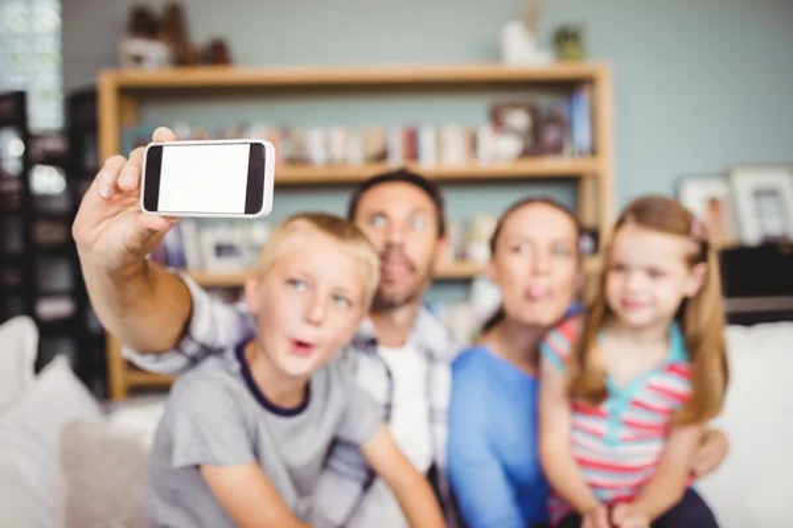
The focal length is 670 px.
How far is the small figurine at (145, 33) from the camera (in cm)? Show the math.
Edge pixels: (144, 5), (144, 68)
Real span ≈ 28.8 cm
Apparent span = 68 - 5 = 63 px
Depth = focal length · real span / apparent span = 670 · 28.8 / 63 = 306.3 cm
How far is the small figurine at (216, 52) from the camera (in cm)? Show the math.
Edge pixels: (200, 52), (230, 52)
Real span ≈ 14.4 cm
Apparent span = 230 - 200 = 30 px
Depth = focal length · real span / apparent span = 670 · 14.4 / 30 = 321.6 cm
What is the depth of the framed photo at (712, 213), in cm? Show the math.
Edge pixels: (719, 175), (719, 247)
Real span ≈ 35.6 cm
Apparent span = 247 - 175 = 72 px
Depth = focal length · real span / apparent span = 670 · 35.6 / 72 = 331.3 cm
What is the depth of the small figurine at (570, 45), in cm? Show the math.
Edge pixels: (568, 25), (568, 60)
Real span ≈ 16.4 cm
Apparent span = 60 - 25 = 35 px
Depth = focal length · real span / apparent span = 670 · 16.4 / 35 = 313.9 cm
